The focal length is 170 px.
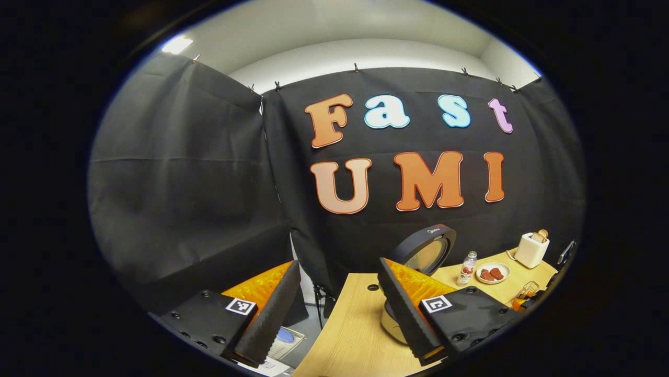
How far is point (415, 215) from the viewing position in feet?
2.471

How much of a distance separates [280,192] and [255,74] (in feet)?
3.809

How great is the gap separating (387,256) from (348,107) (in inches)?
37.61

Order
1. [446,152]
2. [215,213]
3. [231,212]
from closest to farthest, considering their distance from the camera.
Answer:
[215,213]
[231,212]
[446,152]

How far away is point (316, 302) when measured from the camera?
102.9 cm

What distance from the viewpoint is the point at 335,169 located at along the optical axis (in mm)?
856

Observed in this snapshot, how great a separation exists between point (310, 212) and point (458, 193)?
2.775 feet

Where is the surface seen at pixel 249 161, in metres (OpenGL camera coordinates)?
(-0.437, 0.170, -0.768)

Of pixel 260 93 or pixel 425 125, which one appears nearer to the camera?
pixel 425 125

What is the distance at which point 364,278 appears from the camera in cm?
76.3

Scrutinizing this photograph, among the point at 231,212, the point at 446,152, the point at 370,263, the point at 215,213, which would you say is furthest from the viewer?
the point at 370,263

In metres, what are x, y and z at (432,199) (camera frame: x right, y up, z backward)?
(0.480, -0.050, -0.715)

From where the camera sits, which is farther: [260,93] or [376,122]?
[260,93]

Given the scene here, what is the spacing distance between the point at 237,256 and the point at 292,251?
1.608 ft

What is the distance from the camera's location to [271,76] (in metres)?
0.921

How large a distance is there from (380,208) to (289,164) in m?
0.584

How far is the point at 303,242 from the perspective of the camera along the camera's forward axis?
100.7cm

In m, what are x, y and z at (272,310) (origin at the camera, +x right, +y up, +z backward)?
(-0.036, -0.080, -0.068)

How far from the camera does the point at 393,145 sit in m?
0.754

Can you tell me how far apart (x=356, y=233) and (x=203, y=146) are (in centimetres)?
87.8

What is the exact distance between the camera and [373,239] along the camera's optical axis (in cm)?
84.2

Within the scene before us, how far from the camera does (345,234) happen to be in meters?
0.905

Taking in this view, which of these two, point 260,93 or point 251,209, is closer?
point 251,209
